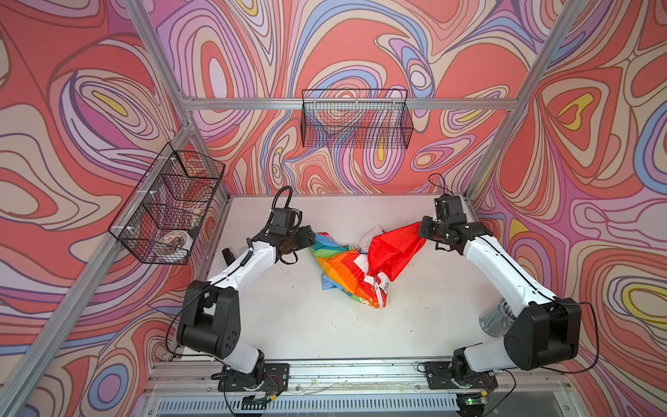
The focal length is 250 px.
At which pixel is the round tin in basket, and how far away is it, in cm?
(176, 243), 71.7 cm
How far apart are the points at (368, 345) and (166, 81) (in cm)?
107.7
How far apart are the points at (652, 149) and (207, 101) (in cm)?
120.9
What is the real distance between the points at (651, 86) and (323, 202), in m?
1.043
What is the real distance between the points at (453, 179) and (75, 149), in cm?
130.4
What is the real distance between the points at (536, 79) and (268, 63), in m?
0.879
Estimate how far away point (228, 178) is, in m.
1.184
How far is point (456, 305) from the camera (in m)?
0.888
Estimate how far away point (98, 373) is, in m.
0.593
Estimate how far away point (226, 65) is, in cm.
83.5
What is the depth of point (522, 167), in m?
0.883
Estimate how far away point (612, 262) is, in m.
0.615
